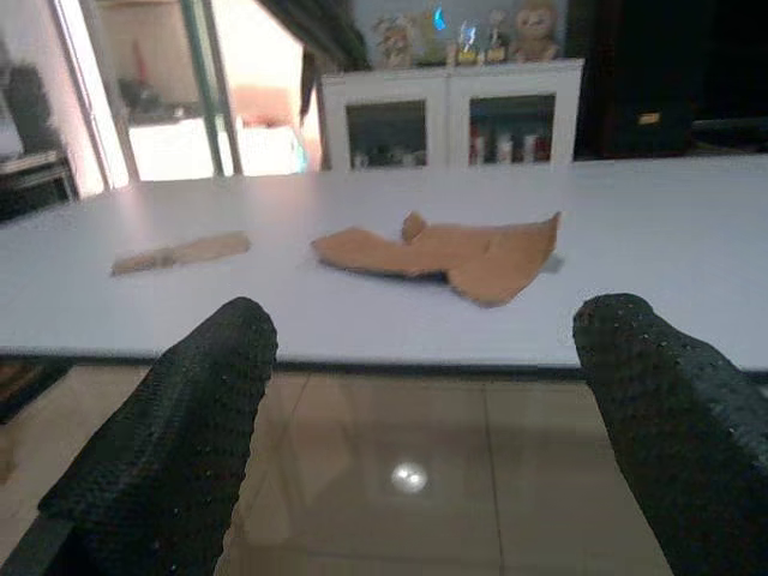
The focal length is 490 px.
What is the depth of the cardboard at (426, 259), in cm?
47.7
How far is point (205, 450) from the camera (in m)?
0.07
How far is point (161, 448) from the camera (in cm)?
6.0
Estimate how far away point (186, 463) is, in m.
0.06
